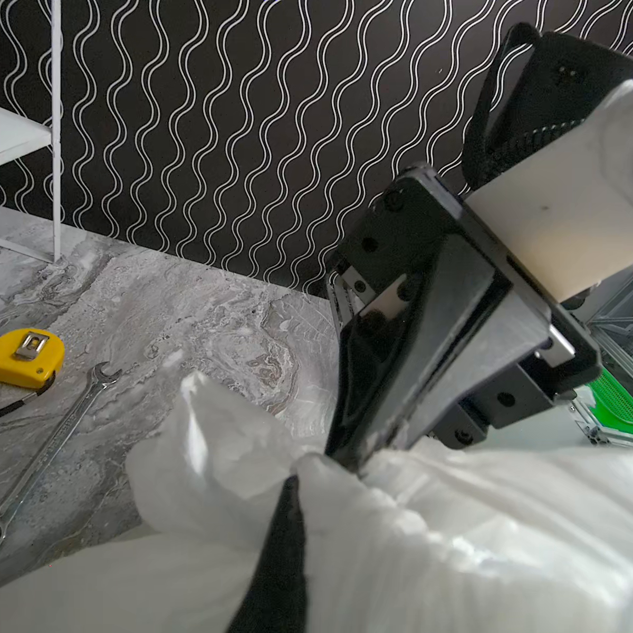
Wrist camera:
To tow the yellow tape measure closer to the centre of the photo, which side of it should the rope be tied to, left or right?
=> Right
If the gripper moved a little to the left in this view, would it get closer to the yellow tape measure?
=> Yes
